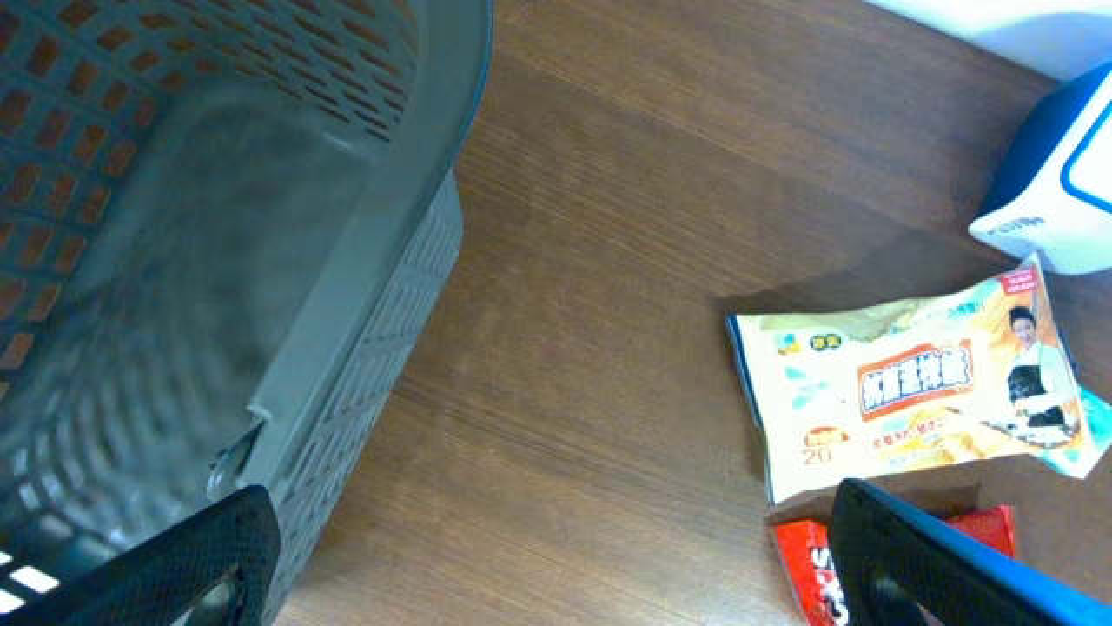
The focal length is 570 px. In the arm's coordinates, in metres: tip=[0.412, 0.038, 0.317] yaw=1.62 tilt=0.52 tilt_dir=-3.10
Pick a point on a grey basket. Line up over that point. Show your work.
Grey basket: at (233, 131)
Spot straight below the gripper: (555, 387)
Gap right in the picture ≈ -0.232 m
Gap up in the picture ≈ 0.184 m
Picture right, in the arm's axes = (cos(yaw), sin(yaw)) = (cos(1.62), sin(1.62)) = (-0.049, 0.999)
Picture up, in the arm's axes = (-sin(yaw), cos(yaw)) = (-0.999, -0.049)
Move = gap right * picture right + gap up * picture up = -0.232 * (-0.049, 0.999) + 0.184 * (-0.999, -0.049) = (-0.172, -0.241) m
New position = tip + move = (0.412, 0.038) + (-0.172, -0.241) = (0.240, -0.203) m
Length of the move = sqrt((-0.172)^2 + (-0.241)^2) = 0.296 m
Lined up before moving (within 0.02 m)? 0.296 >= 0.02, so no
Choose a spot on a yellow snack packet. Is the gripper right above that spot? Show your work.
Yellow snack packet: at (916, 383)
Spot straight below the gripper: (555, 387)
Gap right in the picture ≈ 0.249 m
Gap up in the picture ≈ 0.006 m
Picture right, in the arm's axes = (cos(yaw), sin(yaw)) = (cos(1.62), sin(1.62)) = (-0.049, 0.999)
Picture up, in the arm's axes = (-sin(yaw), cos(yaw)) = (-0.999, -0.049)
Move = gap right * picture right + gap up * picture up = 0.249 * (-0.049, 0.999) + 0.006 * (-0.999, -0.049) = (-0.018, 0.248) m
New position = tip + move = (0.412, 0.038) + (-0.018, 0.248) = (0.394, 0.286) m
Length of the move = sqrt((-0.018)^2 + 0.248^2) = 0.249 m
Lined up (within 0.02 m)? 0.249 >= 0.02, so no
